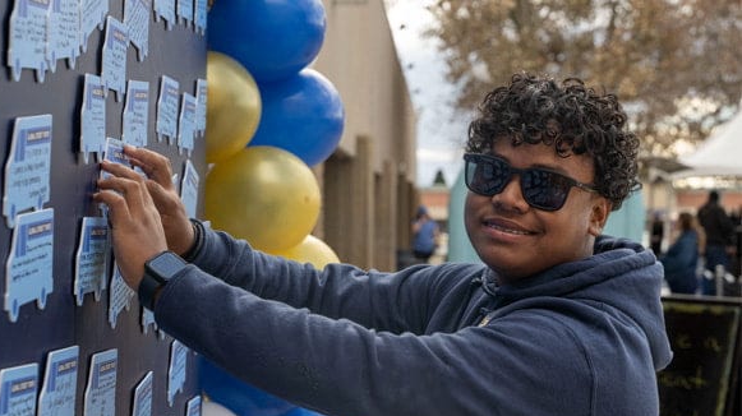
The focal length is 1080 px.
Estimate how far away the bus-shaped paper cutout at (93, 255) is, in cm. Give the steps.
Edge pixels: (89, 216), (82, 305)
Actual size: about 17.3 cm
Size in the image = sqrt((89 - 82)^2 + (305 - 216)^2) = 89 px
Depth = focal length * actual size / size in the image = 1080 * 17.3 / 89 = 209.9 cm
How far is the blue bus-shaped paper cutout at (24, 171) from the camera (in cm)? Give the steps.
Edge pixels: (17, 117), (12, 228)
Actual size: about 17.9 cm
Size in the image = sqrt((17 - 12)^2 + (228 - 117)^2) = 111 px
Depth = focal length * actual size / size in the image = 1080 * 17.9 / 111 = 174.2 cm
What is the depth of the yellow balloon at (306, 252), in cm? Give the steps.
Edge pixels: (280, 254), (339, 262)
Actual size: about 21.4 cm
Size in the image = sqrt((339 - 280)^2 + (262 - 254)^2) = 60 px
Depth = focal length * actual size / size in the image = 1080 * 21.4 / 60 = 385.2 cm
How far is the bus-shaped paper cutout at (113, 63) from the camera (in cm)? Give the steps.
Edge pixels: (108, 16), (119, 101)
Actual size: about 17.0 cm
Size in the image = sqrt((119 - 108)^2 + (101 - 16)^2) = 86 px
Depth = focal length * actual size / size in the image = 1080 * 17.0 / 86 = 213.5 cm
